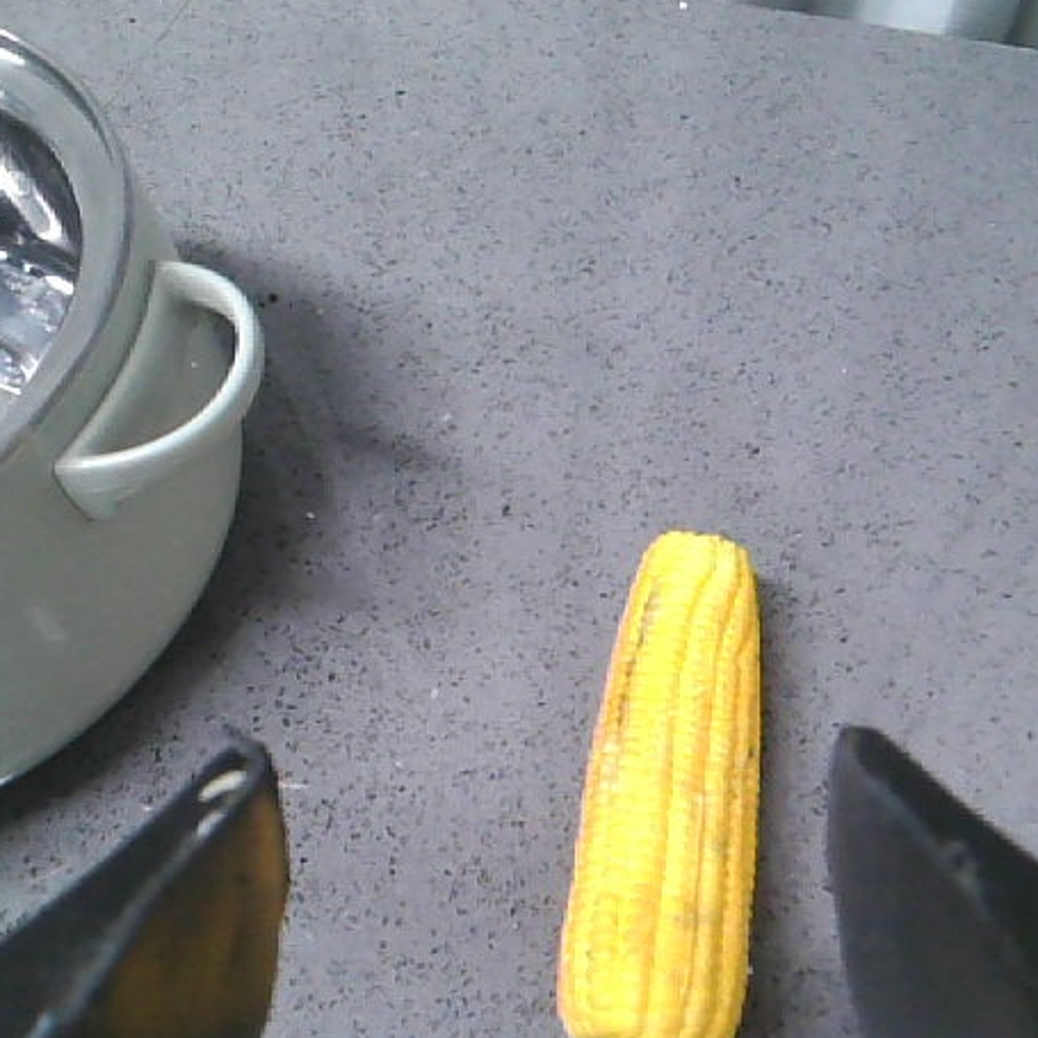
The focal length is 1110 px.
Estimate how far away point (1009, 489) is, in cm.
41.8
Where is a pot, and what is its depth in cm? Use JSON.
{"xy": [28, 395], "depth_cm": 27.5}
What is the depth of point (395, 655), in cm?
38.6
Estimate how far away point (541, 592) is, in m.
0.398
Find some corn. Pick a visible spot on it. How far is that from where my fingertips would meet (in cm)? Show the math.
Where the fingertips would meet: pixel (553, 813), depth ~ 11.7 cm
Corn: pixel (653, 954), depth ~ 28.6 cm
Ahead = object depth - fingertip depth = 28.6 - 11.7 = 16.9 cm
Right of the fingertips ~ 2.6 cm
Down from the fingertips ~ 8.2 cm
Total distance = sqrt(ahead**2 + right**2 + down**2) = sqrt(16.9**2 + 2.6**2 + 8.2**2) = 19.0 cm
